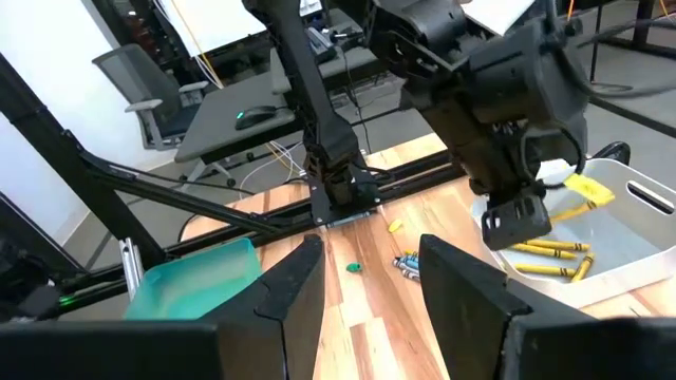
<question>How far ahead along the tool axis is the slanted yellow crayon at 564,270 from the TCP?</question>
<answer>24.9 centimeters</answer>
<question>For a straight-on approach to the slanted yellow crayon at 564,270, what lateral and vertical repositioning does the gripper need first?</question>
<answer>right 25.1 centimeters, then down 17.6 centimeters</answer>
